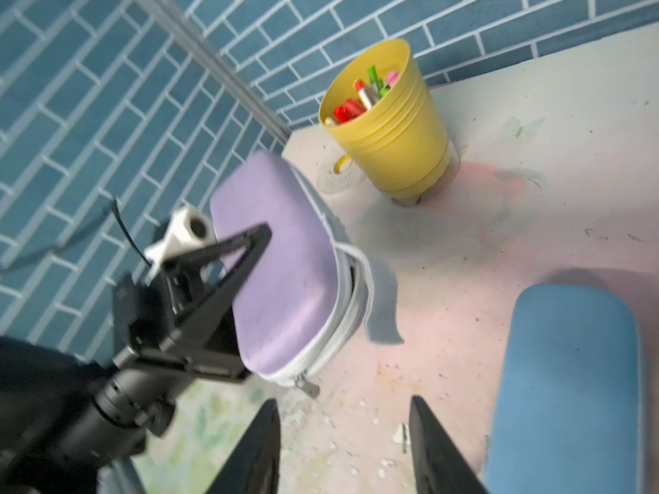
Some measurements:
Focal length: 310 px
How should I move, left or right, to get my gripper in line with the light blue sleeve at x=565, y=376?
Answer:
Right, that's it.
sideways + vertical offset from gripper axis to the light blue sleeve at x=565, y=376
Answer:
Move 6.2 inches right and 3.4 inches down.
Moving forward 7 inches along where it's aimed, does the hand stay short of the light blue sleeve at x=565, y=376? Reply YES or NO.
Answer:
NO.
